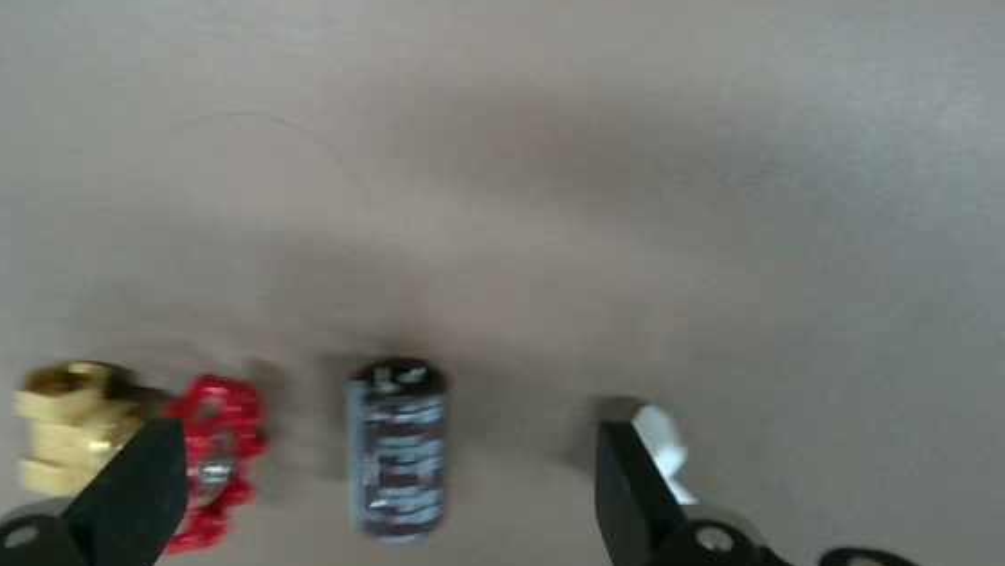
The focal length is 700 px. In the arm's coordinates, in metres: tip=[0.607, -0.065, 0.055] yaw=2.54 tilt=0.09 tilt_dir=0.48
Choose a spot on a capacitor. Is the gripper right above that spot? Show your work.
Capacitor: at (395, 453)
Going straight down, the gripper lands at: (404, 387)
Error right in the image ≈ -0.003 m
Error up in the image ≈ -0.018 m
Image right, in the arm's axes = (cos(yaw), sin(yaw)) = (cos(2.54), sin(2.54)) = (-0.824, 0.566)
Image up, in the arm's axes = (-sin(yaw), cos(yaw)) = (-0.566, -0.824)
Move = error right * image right + error up * image up = -0.003 * (-0.824, 0.566) + (-0.018) * (-0.566, -0.824) = (0.013, 0.013) m
Target = tip + move = (0.607, -0.065) + (0.013, 0.013) = (0.620, -0.052) m
Distance to move = sqrt(0.013^2 + 0.013^2) = 0.018 m
Lined up (within 0.02 m)? 0.018 < 0.02, so yes
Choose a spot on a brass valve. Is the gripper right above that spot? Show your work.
Brass valve: at (71, 435)
Going straight down, the gripper lands at: (404, 387)
Error right in the image ≈ -0.101 m
Error up in the image ≈ -0.015 m
Image right, in the arm's axes = (cos(yaw), sin(yaw)) = (cos(2.54), sin(2.54)) = (-0.824, 0.566)
Image up, in the arm's axes = (-sin(yaw), cos(yaw)) = (-0.566, -0.824)
Move = error right * image right + error up * image up = -0.101 * (-0.824, 0.566) + (-0.015) * (-0.566, -0.824) = (0.092, -0.045) m
Target = tip + move = (0.607, -0.065) + (0.092, -0.045) = (0.699, -0.110) m
Distance to move = sqrt(0.092^2 + (-0.045)^2) = 0.102 m
Lined up (within 0.02 m)? 0.102 >= 0.02, so no
